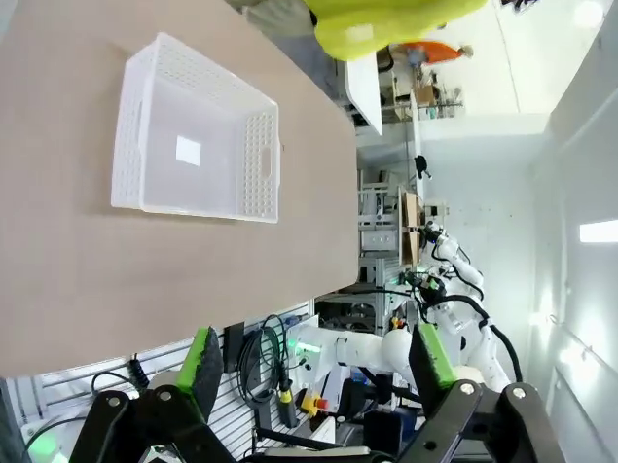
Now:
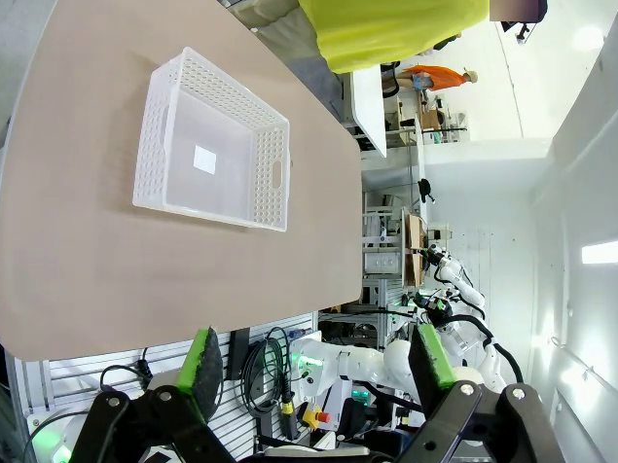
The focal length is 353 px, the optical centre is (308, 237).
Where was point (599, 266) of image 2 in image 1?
[596, 244]
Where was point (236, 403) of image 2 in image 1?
[233, 395]
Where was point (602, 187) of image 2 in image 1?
[601, 165]
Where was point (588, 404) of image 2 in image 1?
[586, 383]
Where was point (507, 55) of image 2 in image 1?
[504, 31]
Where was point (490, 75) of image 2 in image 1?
[485, 50]
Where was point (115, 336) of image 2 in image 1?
[101, 345]
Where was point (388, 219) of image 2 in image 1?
[385, 195]
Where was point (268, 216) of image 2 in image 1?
[258, 207]
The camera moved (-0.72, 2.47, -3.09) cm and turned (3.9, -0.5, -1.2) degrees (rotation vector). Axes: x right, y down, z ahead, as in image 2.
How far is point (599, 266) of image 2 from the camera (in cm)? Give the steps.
Same point in image 1: (596, 244)
Lens distortion: too large to triangulate
Depth by eye ≈ 220.6 cm
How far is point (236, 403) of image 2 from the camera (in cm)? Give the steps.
Same point in image 1: (233, 395)
Lens distortion: too large to triangulate
Depth by eye ≈ 80.1 cm
